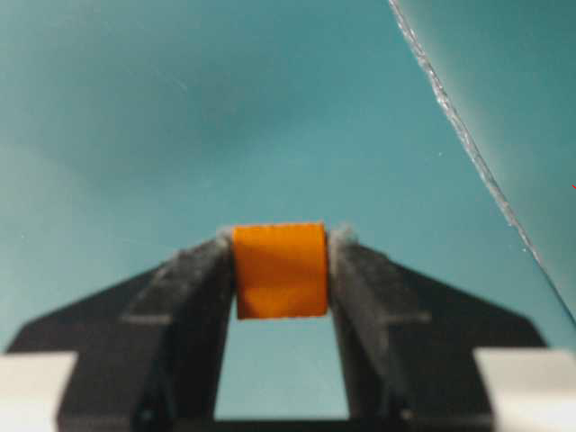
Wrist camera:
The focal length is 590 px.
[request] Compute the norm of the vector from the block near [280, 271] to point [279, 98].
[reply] roughly 18.8 cm
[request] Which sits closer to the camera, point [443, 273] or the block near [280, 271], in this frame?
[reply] the block near [280, 271]
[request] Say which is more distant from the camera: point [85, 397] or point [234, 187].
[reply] point [234, 187]
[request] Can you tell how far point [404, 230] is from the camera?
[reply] roughly 31.2 cm
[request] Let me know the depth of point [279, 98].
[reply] roughly 31.2 cm
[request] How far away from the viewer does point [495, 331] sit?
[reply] roughly 8.5 cm
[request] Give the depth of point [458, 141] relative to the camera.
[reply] roughly 31.7 cm
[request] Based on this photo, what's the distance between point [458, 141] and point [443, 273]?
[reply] roughly 7.2 cm
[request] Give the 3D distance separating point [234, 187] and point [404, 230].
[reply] roughly 9.3 cm
